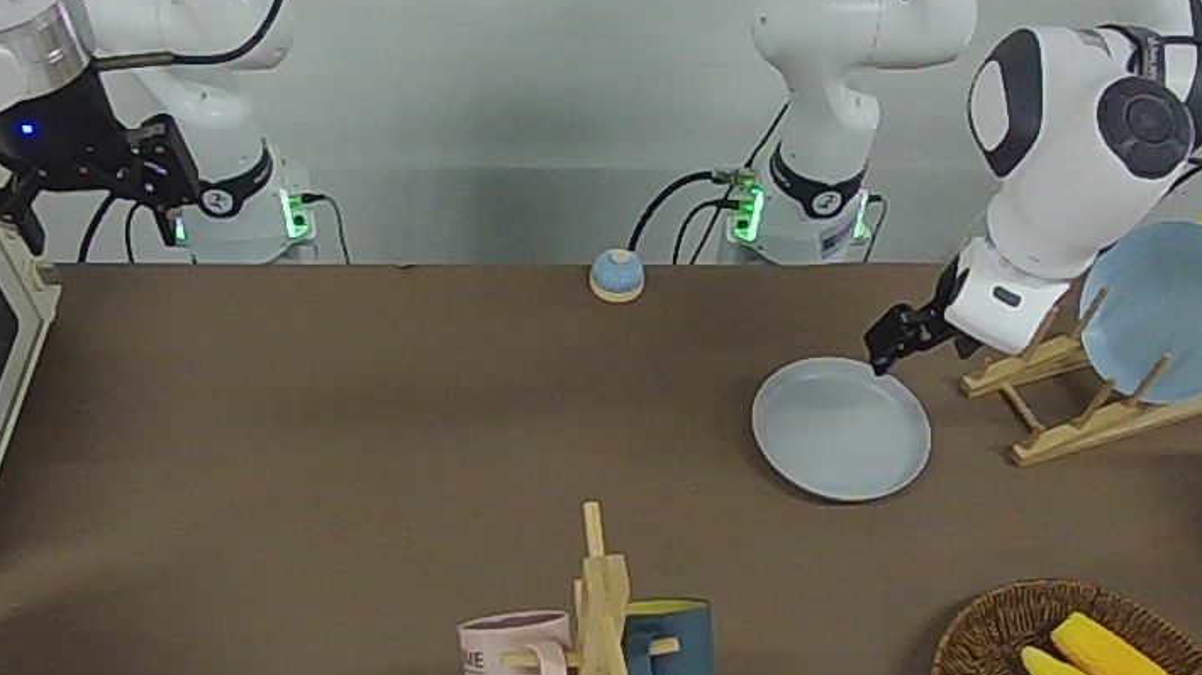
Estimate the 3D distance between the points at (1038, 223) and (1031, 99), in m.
0.088
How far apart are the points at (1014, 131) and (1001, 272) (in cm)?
10.8
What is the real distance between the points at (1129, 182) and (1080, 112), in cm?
5.8
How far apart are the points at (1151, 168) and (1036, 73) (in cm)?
11.3
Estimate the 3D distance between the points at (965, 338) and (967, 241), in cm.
18.1
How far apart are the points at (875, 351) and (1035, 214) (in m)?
0.216
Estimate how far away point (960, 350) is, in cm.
101.2
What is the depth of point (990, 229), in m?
0.801
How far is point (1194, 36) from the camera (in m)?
0.769
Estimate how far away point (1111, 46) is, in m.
0.754
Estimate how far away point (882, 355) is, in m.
0.940
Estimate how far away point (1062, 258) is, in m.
0.775
